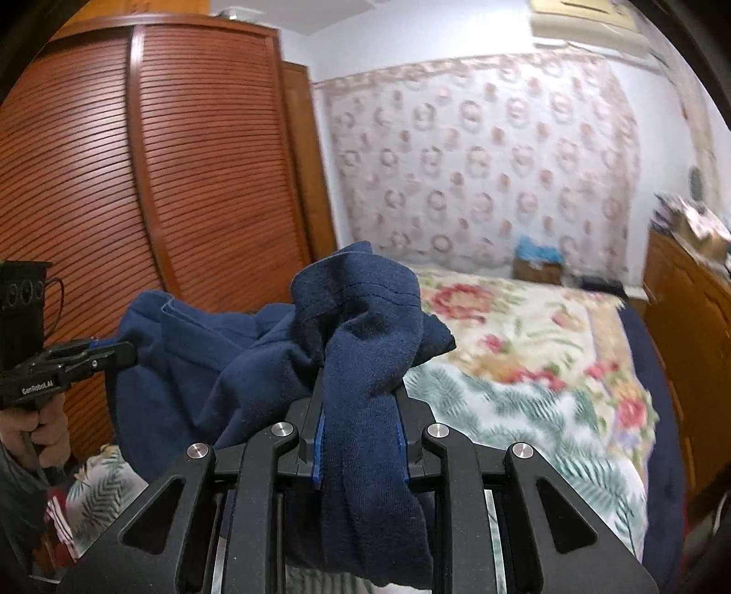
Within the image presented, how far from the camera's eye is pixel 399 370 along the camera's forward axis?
0.318ft

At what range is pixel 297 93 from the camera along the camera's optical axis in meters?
1.676

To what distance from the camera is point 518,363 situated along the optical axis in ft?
2.392

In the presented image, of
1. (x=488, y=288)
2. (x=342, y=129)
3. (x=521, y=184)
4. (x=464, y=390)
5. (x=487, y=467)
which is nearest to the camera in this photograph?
(x=487, y=467)

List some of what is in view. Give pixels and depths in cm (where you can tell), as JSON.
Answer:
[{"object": "slatted wooden wardrobe", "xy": [137, 182], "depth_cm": 63.1}, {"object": "navy garment", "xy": [219, 365]}]

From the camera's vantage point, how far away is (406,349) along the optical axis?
0.332 ft

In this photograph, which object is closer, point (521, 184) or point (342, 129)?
point (521, 184)

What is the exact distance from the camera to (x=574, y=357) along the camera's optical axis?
678 millimetres

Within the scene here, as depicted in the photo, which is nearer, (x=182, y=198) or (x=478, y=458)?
(x=478, y=458)

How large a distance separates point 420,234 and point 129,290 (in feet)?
6.081

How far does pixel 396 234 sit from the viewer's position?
6.943 ft

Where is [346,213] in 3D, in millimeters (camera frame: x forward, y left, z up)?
(2257, 89, 750)

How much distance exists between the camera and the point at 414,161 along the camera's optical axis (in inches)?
69.98

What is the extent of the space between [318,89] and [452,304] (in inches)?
79.88

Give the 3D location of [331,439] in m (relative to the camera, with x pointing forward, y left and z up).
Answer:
(0.077, 0.008, -0.041)

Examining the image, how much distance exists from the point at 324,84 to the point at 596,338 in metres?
2.434

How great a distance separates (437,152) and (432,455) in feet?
6.534

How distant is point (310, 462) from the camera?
68 mm
